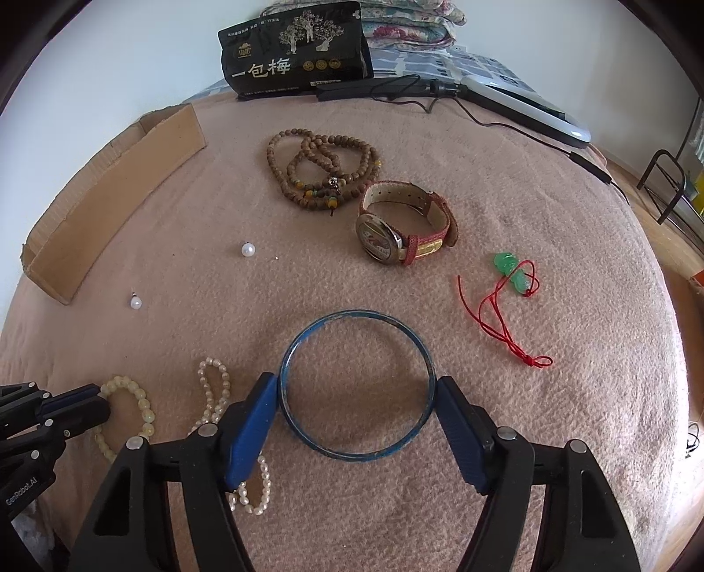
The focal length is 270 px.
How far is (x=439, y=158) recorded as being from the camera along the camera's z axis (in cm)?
20.7

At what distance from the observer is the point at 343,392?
0.12 m

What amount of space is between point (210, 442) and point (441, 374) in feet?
0.33

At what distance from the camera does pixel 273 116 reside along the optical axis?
0.28 metres

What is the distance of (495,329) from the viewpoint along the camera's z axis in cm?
12.9

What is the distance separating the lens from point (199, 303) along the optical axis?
5.72 inches

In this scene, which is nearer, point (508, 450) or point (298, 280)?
point (508, 450)

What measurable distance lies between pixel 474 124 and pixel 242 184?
0.899 ft

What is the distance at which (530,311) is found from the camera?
133 millimetres

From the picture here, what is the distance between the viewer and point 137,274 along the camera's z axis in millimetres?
161

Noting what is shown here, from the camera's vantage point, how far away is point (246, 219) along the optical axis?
17.7 centimetres

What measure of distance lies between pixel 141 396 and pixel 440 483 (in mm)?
167

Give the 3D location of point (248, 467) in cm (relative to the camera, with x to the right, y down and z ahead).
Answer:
(-3.5, 5.4, 7.3)

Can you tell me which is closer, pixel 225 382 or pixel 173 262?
pixel 225 382

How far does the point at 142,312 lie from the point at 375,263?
160 millimetres

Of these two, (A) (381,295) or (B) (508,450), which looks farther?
(A) (381,295)

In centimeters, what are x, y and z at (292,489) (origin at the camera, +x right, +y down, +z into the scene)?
(-2.8, 8.2, 9.9)

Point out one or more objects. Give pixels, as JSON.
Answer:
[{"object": "red-strap watch", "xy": [401, 229]}, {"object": "black snack bag", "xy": [295, 49]}, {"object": "blue bangle", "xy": [357, 326]}, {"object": "brown bead necklace", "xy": [321, 170]}]
